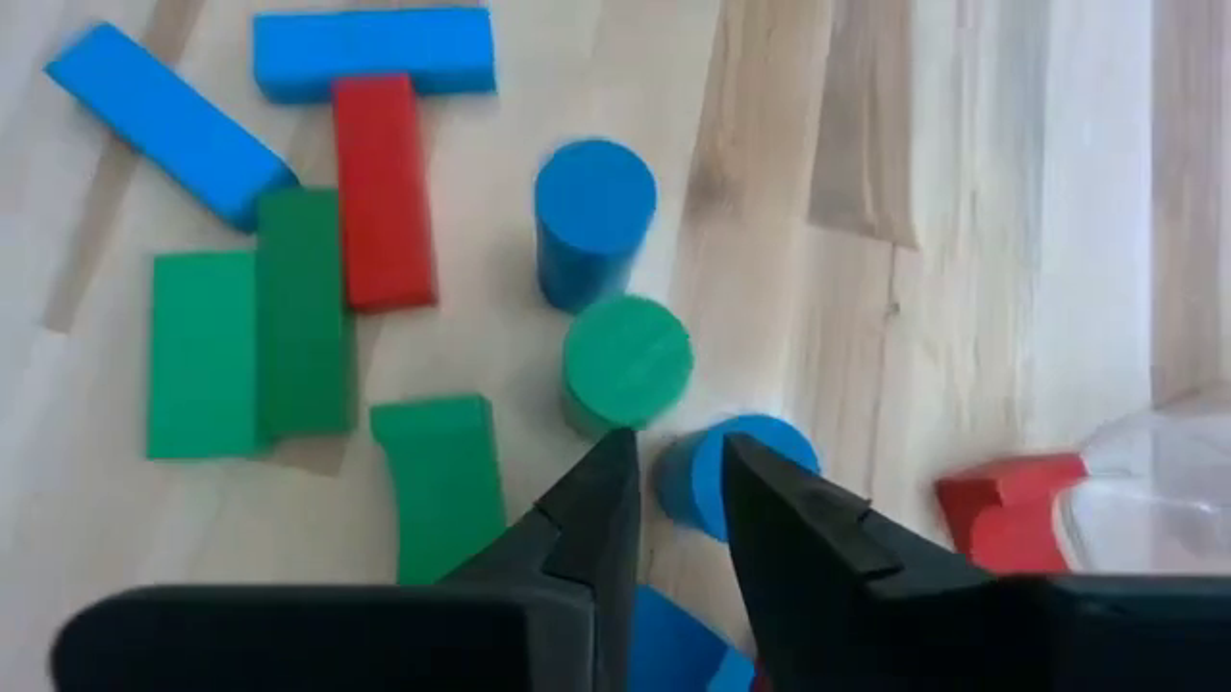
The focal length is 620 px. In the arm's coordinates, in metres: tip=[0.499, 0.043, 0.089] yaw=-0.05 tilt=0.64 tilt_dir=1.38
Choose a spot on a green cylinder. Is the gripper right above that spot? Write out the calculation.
Green cylinder: pixel (629, 362)
Spot straight below the gripper: (636, 484)
Gap right in the picture ≈ -0.007 m
Gap up in the picture ≈ 0.024 m
Picture right, in the arm's axes = (cos(yaw), sin(yaw)) = (cos(-0.05), sin(-0.05)) = (0.999, -0.050)
Picture up, in the arm's axes = (-sin(yaw), cos(yaw)) = (0.050, 0.999)
Move = gap right · picture right + gap up · picture up = -0.007 · (0.999, -0.050) + 0.024 · (0.050, 0.999) = (-0.006, 0.024) m
New position = tip + move = (0.499, 0.043) + (-0.006, 0.024) = (0.493, 0.067) m
Distance to move = √((-0.006)² + 0.024²) = 0.025 m
Lined up (within 0.02 m)? 0.025 ≥ 0.02, so no
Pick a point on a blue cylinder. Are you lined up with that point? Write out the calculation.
Blue cylinder: pixel (595, 202)
Spot straight below the gripper: (636, 484)
Gap right in the picture ≈ -0.017 m
Gap up in the picture ≈ 0.061 m
Picture right, in the arm's axes = (cos(yaw), sin(yaw)) = (cos(-0.05), sin(-0.05)) = (0.999, -0.050)
Picture up, in the arm's axes = (-sin(yaw), cos(yaw)) = (0.050, 0.999)
Move = gap right · picture right + gap up · picture up = -0.017 · (0.999, -0.050) + 0.061 · (0.050, 0.999) = (-0.014, 0.062) m
New position = tip + move = (0.499, 0.043) + (-0.014, 0.062) = (0.485, 0.105) m
Distance to move = √((-0.014)² + 0.062²) = 0.064 m
Lined up (within 0.02 m)? 0.064 ≥ 0.02, so no
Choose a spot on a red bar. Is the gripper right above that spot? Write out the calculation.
Red bar: pixel (385, 183)
Spot straight below the gripper: (636, 484)
Gap right in the picture ≈ -0.080 m
Gap up in the picture ≈ 0.088 m
Picture right, in the arm's axes = (cos(yaw), sin(yaw)) = (cos(-0.05), sin(-0.05)) = (0.999, -0.050)
Picture up, in the arm's axes = (-sin(yaw), cos(yaw)) = (0.050, 0.999)
Move = gap right · picture right + gap up · picture up = -0.080 · (0.999, -0.050) + 0.088 · (0.050, 0.999) = (-0.076, 0.092) m
New position = tip + move = (0.499, 0.043) + (-0.076, 0.092) = (0.423, 0.135) m
Distance to move = √((-0.076)² + 0.092²) = 0.119 m
Lined up (within 0.02 m)? 0.119 ≥ 0.02, so no
